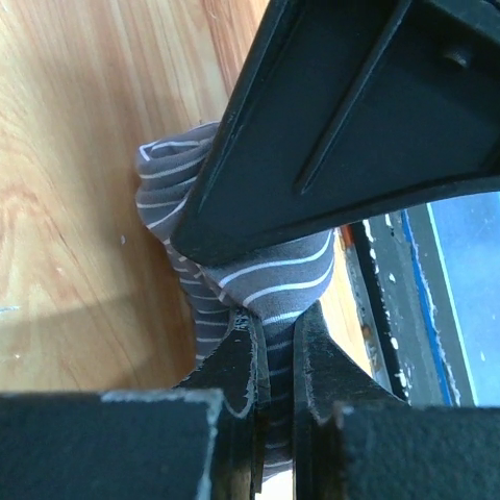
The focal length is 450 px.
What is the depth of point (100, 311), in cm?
13.0
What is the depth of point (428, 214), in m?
0.38
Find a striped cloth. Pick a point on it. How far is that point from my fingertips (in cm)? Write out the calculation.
Where the fingertips would meet: at (282, 307), depth ≈ 14.9 cm
Striped cloth: at (274, 283), depth ≈ 12.0 cm
Forward = object depth − fingertip depth = 12.0 − 14.9 = -2.9 cm
Right of the fingertips ≈ -0.2 cm
Down from the fingertips ≈ -1.0 cm
Straight-line distance = √(forward² + right² + down²) = √((-2.9)² + (-0.2)² + (-1.0)²) = 3.1 cm
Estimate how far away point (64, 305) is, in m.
0.12
